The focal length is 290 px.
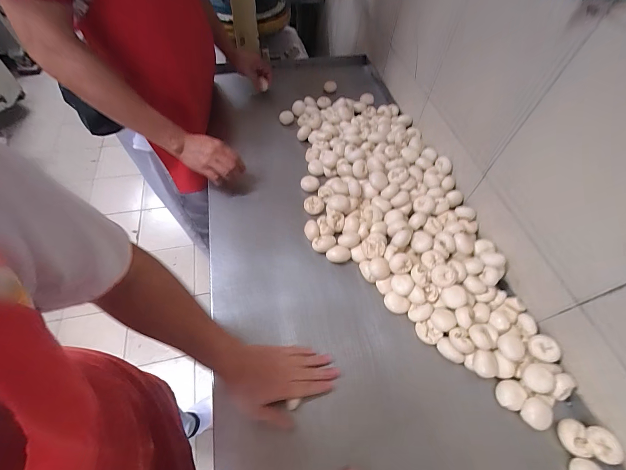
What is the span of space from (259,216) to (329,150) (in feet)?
0.923

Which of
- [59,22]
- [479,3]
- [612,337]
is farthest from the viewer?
[479,3]

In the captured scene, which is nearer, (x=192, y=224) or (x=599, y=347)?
(x=599, y=347)

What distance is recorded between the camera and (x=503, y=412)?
507 millimetres

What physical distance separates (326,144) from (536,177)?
505mm

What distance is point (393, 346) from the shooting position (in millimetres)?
570

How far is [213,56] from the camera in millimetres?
1032

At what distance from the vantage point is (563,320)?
521mm

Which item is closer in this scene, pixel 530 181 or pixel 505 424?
pixel 505 424

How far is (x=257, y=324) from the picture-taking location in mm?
574

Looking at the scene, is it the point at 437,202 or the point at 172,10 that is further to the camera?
the point at 172,10

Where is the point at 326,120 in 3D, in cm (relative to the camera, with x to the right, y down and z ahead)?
(4.2, -35.4, 90.8)

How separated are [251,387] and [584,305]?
21.90 inches

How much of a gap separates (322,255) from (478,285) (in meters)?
0.332

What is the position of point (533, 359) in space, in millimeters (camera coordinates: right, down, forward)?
(402, 226, 535)

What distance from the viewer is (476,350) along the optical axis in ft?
1.750

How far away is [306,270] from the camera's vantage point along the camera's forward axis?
2.151 ft

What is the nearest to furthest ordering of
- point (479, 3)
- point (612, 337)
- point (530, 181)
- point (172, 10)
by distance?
point (612, 337) < point (530, 181) < point (479, 3) < point (172, 10)

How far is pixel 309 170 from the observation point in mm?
825

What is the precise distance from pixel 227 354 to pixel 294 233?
333mm

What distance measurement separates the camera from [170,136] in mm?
670

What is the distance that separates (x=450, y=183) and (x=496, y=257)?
224 mm

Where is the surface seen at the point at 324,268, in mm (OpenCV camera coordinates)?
(26, 75, 659)
